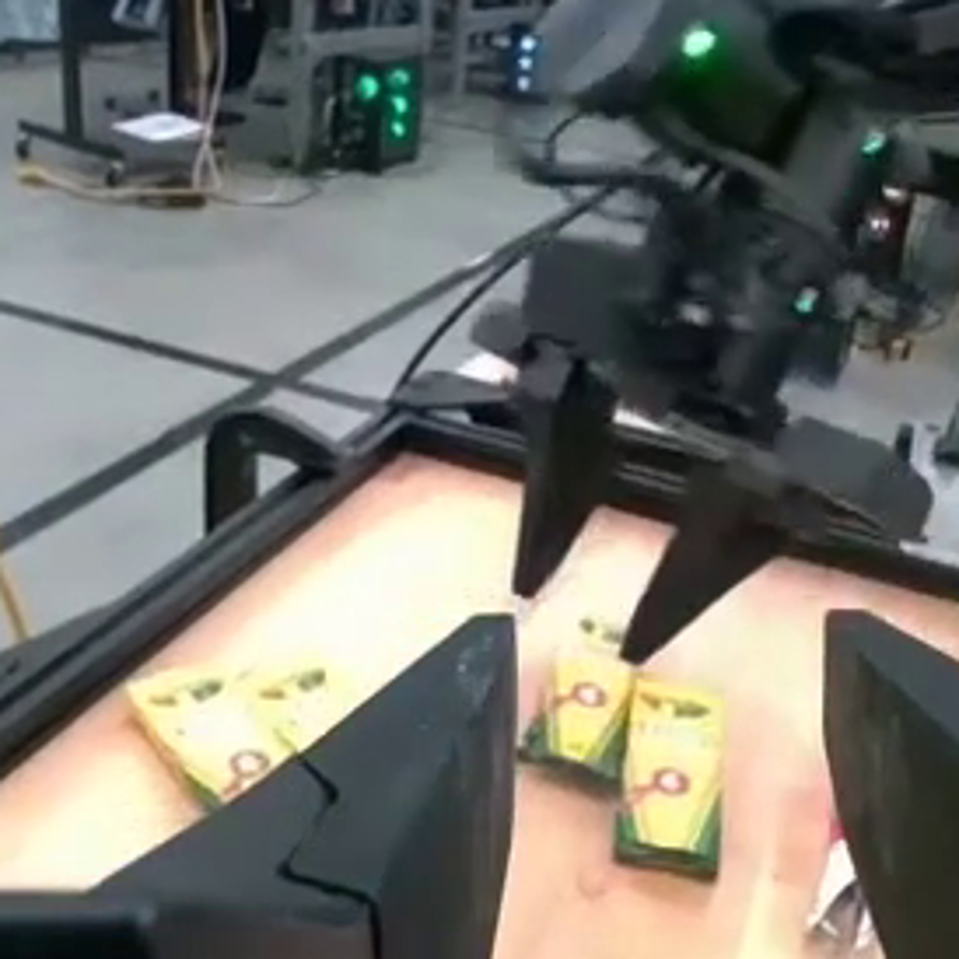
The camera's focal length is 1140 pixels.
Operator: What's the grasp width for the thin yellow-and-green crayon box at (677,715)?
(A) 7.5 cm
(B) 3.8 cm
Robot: B
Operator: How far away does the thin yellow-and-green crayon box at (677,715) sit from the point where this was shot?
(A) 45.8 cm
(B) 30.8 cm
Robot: A
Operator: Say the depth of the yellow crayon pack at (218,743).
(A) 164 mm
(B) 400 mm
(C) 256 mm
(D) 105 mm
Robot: B
